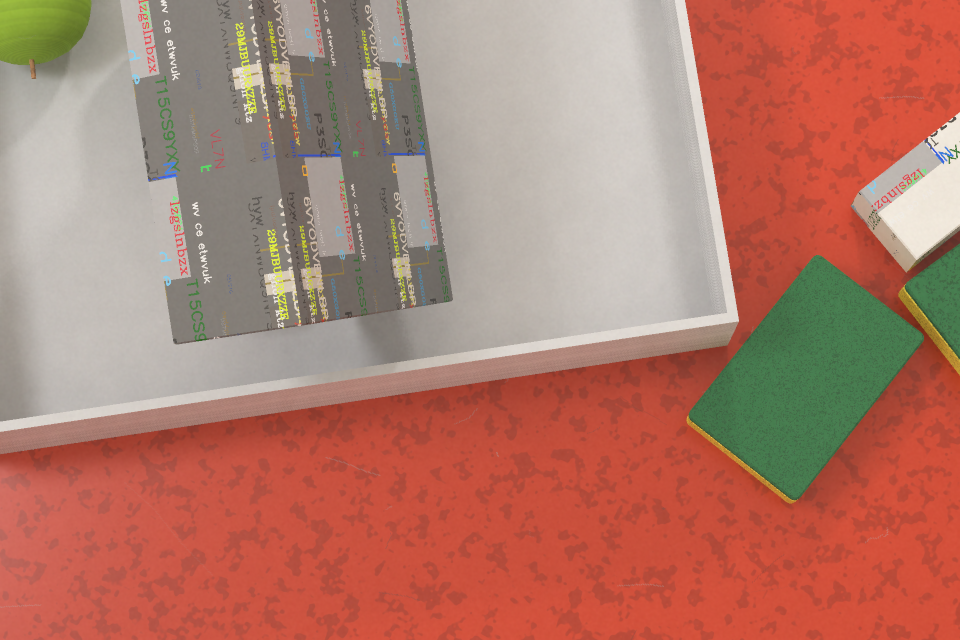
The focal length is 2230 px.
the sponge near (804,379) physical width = 7.0 cm
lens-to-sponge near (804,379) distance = 113.9 cm
